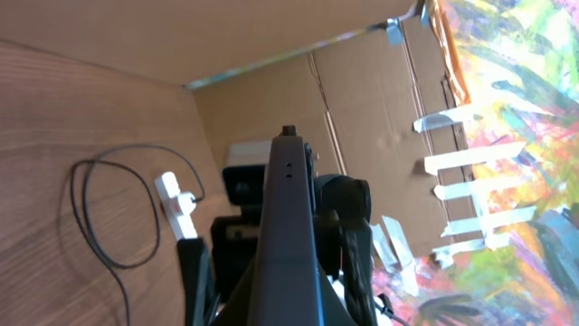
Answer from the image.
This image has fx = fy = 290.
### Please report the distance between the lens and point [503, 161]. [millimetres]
976 millimetres.

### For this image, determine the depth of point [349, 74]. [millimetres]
985 millimetres.

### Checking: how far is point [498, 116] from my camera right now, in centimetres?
95.7 centimetres.

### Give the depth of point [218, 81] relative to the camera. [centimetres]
104.2 centimetres.

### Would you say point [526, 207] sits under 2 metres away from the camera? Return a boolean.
True

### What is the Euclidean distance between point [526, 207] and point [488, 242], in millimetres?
168 millimetres.

